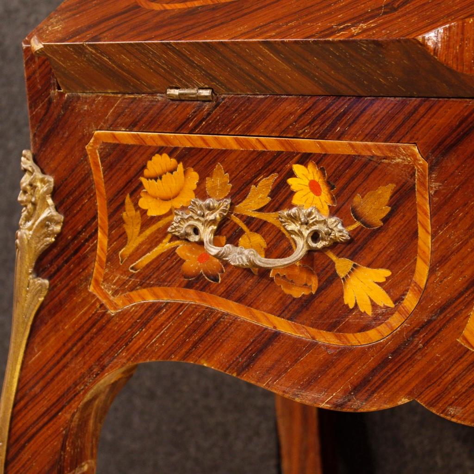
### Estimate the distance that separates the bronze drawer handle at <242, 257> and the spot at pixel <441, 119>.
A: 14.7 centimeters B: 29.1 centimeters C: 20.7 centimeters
A

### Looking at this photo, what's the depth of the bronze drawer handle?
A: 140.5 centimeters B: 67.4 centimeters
B

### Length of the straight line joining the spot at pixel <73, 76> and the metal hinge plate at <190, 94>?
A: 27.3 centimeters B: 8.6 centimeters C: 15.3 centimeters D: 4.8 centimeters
B

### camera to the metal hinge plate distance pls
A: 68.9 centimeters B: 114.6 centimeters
A

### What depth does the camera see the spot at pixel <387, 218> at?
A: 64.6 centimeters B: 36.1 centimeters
A

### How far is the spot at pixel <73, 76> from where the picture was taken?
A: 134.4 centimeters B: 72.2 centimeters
B

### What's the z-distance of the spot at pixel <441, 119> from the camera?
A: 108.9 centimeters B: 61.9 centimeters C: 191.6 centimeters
B

